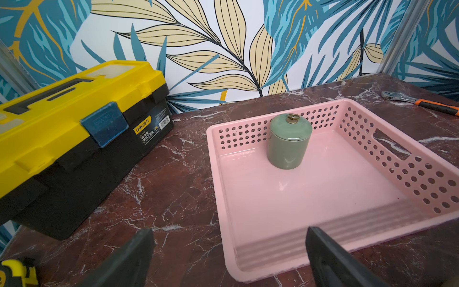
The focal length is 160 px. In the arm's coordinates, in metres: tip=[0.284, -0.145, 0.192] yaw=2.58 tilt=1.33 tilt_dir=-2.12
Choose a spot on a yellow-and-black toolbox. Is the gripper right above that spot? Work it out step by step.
Yellow-and-black toolbox: pixel (79, 129)
Where the gripper would land: (233, 279)
Offset right in the image ≈ -0.245 m
Offset up in the image ≈ 0.172 m
Image right, in the arm's axes = (cos(yaw), sin(yaw)) = (cos(2.58), sin(2.58)) = (-0.846, 0.533)
Image up, in the arm's axes = (-sin(yaw), cos(yaw)) = (-0.533, -0.846)
Move = offset right × image right + offset up × image up = -0.245 × (-0.846, 0.533) + 0.172 × (-0.533, -0.846) = (0.116, -0.276) m
Goal = tip + move = (0.284, -0.145) + (0.116, -0.276) = (0.400, -0.421) m
Length of the move = √(0.116² + (-0.276)²) = 0.299 m
Lined up (within 0.02 m)? 0.299 ≥ 0.02, so no
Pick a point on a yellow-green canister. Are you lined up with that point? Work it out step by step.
Yellow-green canister: pixel (290, 129)
Where the gripper would land: (233, 279)
Offset right in the image ≈ 0.113 m
Offset up in the image ≈ 0.206 m
Image right, in the arm's axes = (cos(yaw), sin(yaw)) = (cos(2.58), sin(2.58)) = (-0.846, 0.533)
Image up, in the arm's axes = (-sin(yaw), cos(yaw)) = (-0.533, -0.846)
Move = offset right × image right + offset up × image up = 0.113 × (-0.846, 0.533) + 0.206 × (-0.533, -0.846) = (-0.205, -0.114) m
Goal = tip + move = (0.284, -0.145) + (-0.205, -0.114) = (0.079, -0.259) m
Length of the move = √((-0.205)² + (-0.114)²) = 0.235 m
Lined up (within 0.02 m)? 0.235 ≥ 0.02, so no
